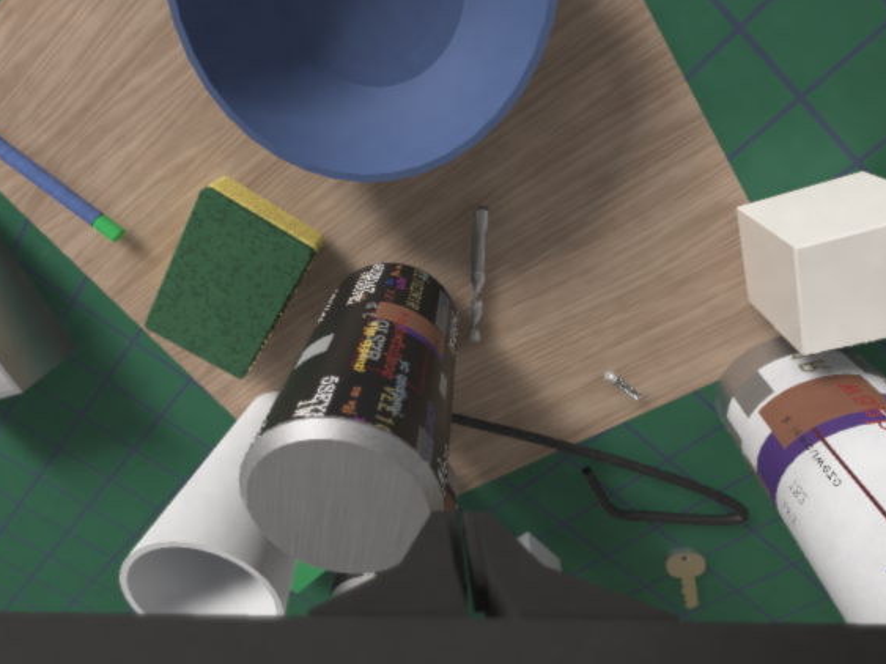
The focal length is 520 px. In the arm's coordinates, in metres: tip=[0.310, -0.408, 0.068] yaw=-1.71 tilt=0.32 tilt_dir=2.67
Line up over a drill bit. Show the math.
Drill bit: pixel (477, 266)
Where the gripper would land: (470, 246)
Gap right in the image ≈ 0.004 m
Gap up in the image ≈ -0.007 m
Image right, in the arm's axes = (cos(yaw), sin(yaw)) = (cos(-1.71), sin(-1.71)) = (-0.139, -0.990)
Image up, in the arm's axes = (-sin(yaw), cos(yaw)) = (0.990, -0.139)
Move = gap right × image right + gap up × image up = 0.004 × (-0.139, -0.990) + (-0.007) × (0.990, -0.139) = (-0.007, -0.003) m
Target = tip + move = (0.310, -0.408) + (-0.007, -0.003) = (0.303, -0.411) m
Length of the move = √((-0.007)² + (-0.003)²) = 0.008 m
Lined up already (within 0.02 m)? 0.008 < 0.02, so yes
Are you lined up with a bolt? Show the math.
Bolt: pixel (619, 383)
Where the gripper would land: (470, 246)
Gap right in the image ≈ 0.079 m
Gap up in the image ≈ -0.069 m
Image right, in the arm's axes = (cos(yaw), sin(yaw)) = (cos(-1.71), sin(-1.71)) = (-0.139, -0.990)
Image up, in the arm's axes = (-sin(yaw), cos(yaw)) = (0.990, -0.139)
Move = gap right × image right + gap up × image up = 0.079 × (-0.139, -0.990) + (-0.069) × (0.990, -0.139) = (-0.079, -0.069) m
Target = tip + move = (0.310, -0.408) + (-0.079, -0.069) = (0.231, -0.477) m
Length of the move = √((-0.079)² + (-0.069)²) = 0.105 m
Lined up (within 0.02 m)? 0.105 ≥ 0.02, so no
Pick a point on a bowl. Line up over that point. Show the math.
Bowl: pixel (362, 25)
Where the gripper would land: (470, 246)
Gap right in the image ≈ -0.048 m
Gap up in the image ≈ 0.093 m
Image right, in the arm's axes = (cos(yaw), sin(yaw)) = (cos(-1.71), sin(-1.71)) = (-0.139, -0.990)
Image up, in the arm's axes = (-sin(yaw), cos(yaw)) = (0.990, -0.139)
Move = gap right × image right + gap up × image up = -0.048 × (-0.139, -0.990) + 0.093 × (0.990, -0.139) = (0.099, 0.035) m
Target = tip + move = (0.310, -0.408) + (0.099, 0.035) = (0.409, -0.373) m
Length of the move = √(0.099² + 0.035²) = 0.105 m
Lined up already (within 0.02 m)? 0.105 ≥ 0.02, so no
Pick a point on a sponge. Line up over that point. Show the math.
Sponge: pixel (232, 276)
Where the gripper would land: (470, 246)
Gap right in the image ≈ -0.109 m
Gap up in the image ≈ -0.011 m
Image right, in the arm's axes = (cos(yaw), sin(yaw)) = (cos(-1.71), sin(-1.71)) = (-0.139, -0.990)
Image up, in the arm's axes = (-sin(yaw), cos(yaw)) = (0.990, -0.139)
Move = gap right × image right + gap up × image up = -0.109 × (-0.139, -0.990) + (-0.011) × (0.990, -0.139) = (0.004, 0.109) m
Target = tip + move = (0.310, -0.408) + (0.004, 0.109) = (0.314, -0.299) m
Length of the move = √(0.004² + 0.109²) = 0.109 m
Lined up already (within 0.02 m)? 0.109 ≥ 0.02, so no
